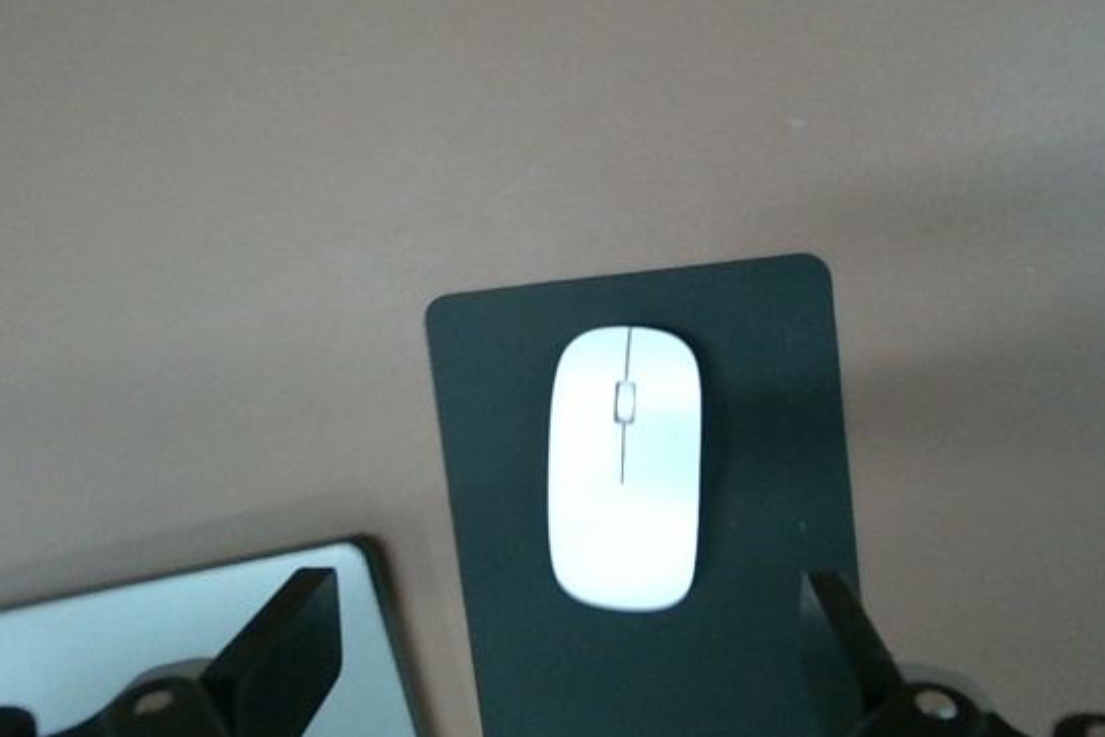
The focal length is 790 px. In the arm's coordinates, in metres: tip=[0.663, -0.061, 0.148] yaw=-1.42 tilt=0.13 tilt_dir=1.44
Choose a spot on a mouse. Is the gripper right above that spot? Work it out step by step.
Mouse: pixel (624, 465)
Going straight down, the gripper lands at: (637, 462)
Offset right in the picture ≈ -0.005 m
Offset up in the picture ≈ -0.001 m
Picture right, in the arm's axes = (cos(yaw), sin(yaw)) = (cos(-1.42), sin(-1.42)) = (0.150, -0.989)
Picture up, in the arm's axes = (-sin(yaw), cos(yaw)) = (0.989, 0.150)
Move = offset right · picture right + offset up · picture up = -0.005 · (0.150, -0.989) + (-0.001) · (0.989, 0.150) = (-0.002, 0.005) m
New position = tip + move = (0.663, -0.061) + (-0.002, 0.005) = (0.661, -0.056) m
Distance to move = √((-0.002)² + 0.005²) = 0.005 m
Lined up (within 0.02 m)? 0.005 < 0.02, so yes
